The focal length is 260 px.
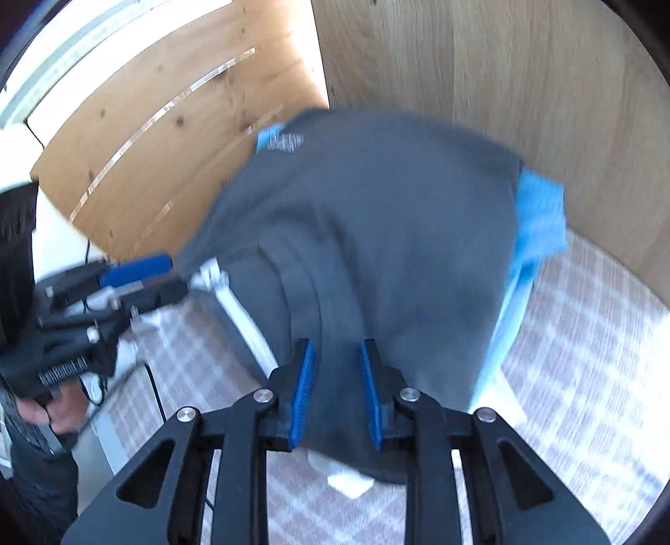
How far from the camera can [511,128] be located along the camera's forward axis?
0.642 ft

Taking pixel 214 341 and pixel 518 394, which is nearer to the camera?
pixel 518 394

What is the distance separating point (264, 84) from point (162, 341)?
39.1cm

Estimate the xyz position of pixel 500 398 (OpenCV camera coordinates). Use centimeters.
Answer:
(14.4, 10.4, 17.5)

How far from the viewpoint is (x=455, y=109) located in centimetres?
22.8

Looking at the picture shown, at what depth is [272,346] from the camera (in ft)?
0.477

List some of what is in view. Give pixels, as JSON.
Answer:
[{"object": "grey T-shirt", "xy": [368, 235]}]

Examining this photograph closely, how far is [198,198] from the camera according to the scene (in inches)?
11.47

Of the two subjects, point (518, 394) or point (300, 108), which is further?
point (300, 108)

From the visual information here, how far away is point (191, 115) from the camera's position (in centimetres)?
23.4

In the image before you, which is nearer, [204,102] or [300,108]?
[204,102]

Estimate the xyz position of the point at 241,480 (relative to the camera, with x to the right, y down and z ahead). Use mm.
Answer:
(-20, 42, 39)

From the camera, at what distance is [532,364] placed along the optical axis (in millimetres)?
181

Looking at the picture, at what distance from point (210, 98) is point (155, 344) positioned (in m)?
0.345

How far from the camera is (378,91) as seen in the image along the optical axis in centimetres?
27.4

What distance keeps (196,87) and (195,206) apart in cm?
16.3

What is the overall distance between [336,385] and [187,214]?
288 mm

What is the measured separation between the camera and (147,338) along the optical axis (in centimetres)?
30.6
